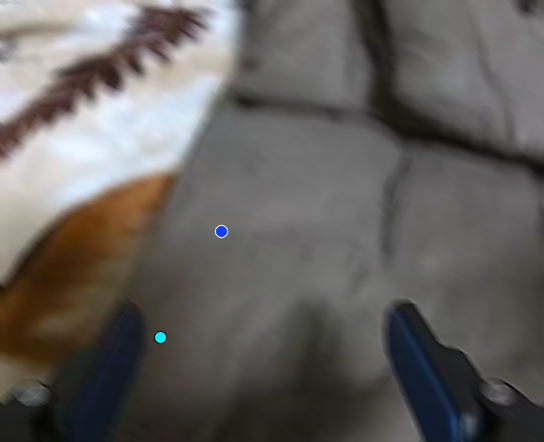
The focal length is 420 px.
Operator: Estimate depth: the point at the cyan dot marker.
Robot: The depth is 144 mm.
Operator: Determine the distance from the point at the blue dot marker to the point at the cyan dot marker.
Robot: Just about 50 mm.
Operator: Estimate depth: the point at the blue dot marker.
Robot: That's 170 mm.
